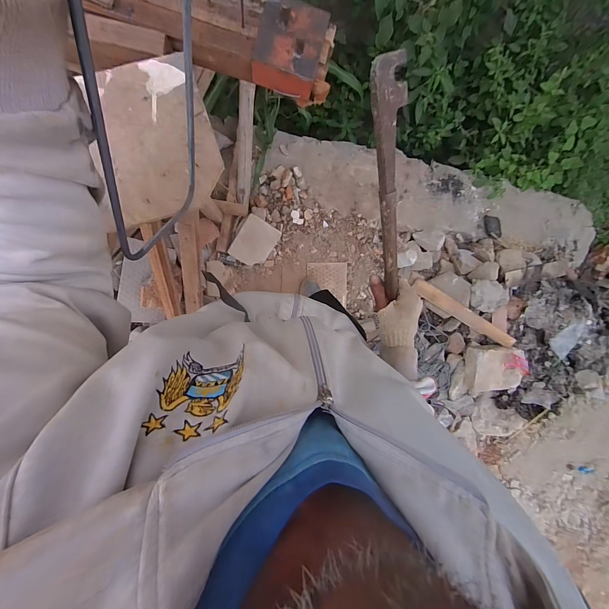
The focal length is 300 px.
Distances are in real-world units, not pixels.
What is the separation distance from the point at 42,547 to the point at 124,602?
35 mm

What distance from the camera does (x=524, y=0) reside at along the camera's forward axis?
121.7 centimetres

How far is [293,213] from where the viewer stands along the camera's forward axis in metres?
1.401

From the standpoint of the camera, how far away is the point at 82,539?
112 millimetres

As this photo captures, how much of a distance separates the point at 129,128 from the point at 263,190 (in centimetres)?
101.9

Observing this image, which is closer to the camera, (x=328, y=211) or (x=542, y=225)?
(x=328, y=211)

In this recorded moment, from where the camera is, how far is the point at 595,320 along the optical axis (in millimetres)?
1613

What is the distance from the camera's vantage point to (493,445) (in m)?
1.633

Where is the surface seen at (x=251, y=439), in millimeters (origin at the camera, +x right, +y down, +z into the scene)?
(-27, 69, 155)

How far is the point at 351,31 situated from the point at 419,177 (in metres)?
0.735

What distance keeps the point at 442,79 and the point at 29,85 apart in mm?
1683

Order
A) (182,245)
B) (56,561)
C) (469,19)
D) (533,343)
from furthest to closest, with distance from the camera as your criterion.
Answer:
1. (533,343)
2. (469,19)
3. (182,245)
4. (56,561)

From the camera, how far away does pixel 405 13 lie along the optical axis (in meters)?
1.199

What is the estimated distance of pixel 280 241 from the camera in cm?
141.2

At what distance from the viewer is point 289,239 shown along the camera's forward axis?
141.5 centimetres

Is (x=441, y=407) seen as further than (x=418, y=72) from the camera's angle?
Yes

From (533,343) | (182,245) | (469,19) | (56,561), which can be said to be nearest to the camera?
(56,561)

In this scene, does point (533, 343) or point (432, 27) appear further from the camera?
point (533, 343)

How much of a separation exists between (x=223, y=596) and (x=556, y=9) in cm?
208.1

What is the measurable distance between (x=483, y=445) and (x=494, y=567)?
5.979ft

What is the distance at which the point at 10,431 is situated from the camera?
0.150 m

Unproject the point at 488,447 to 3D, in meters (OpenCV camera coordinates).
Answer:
(0.997, 0.771, 1.636)

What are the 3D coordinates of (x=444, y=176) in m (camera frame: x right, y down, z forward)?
(0.702, -0.640, 1.513)
